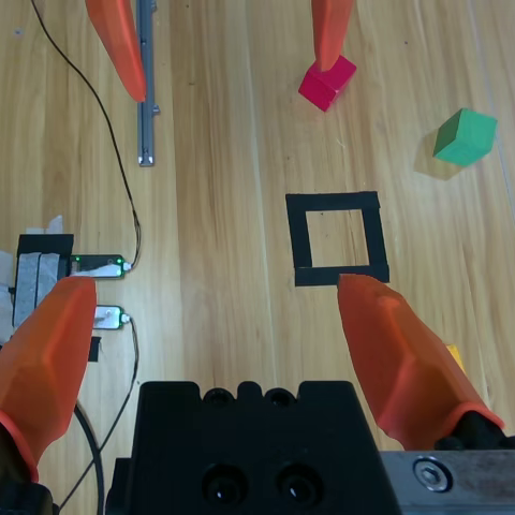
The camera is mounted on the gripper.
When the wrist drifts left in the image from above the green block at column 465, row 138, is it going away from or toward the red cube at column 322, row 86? Toward.
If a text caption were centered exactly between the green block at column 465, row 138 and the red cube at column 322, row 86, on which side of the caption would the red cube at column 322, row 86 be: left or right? Left.
